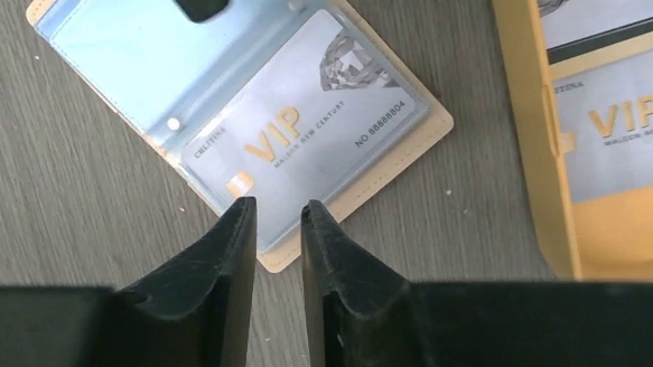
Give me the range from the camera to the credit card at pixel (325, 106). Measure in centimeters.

19.2

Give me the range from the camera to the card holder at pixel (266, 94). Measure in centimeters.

19.5

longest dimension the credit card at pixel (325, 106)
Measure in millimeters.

90

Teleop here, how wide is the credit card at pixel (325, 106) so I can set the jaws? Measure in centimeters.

5.7

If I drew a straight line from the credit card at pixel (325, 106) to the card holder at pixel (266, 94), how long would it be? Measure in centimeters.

2.4

